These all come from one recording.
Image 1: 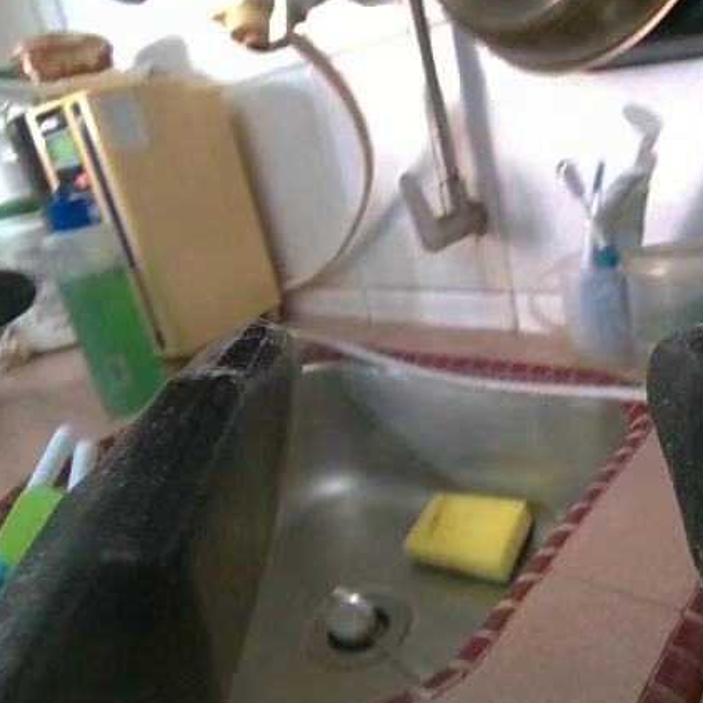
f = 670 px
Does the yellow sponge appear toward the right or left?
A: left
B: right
B: right
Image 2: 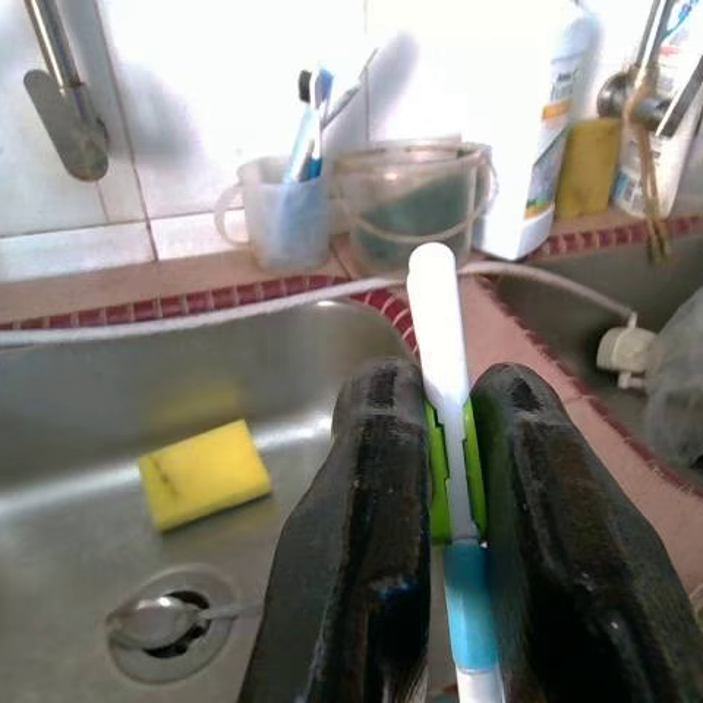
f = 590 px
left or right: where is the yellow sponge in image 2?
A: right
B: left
B: left
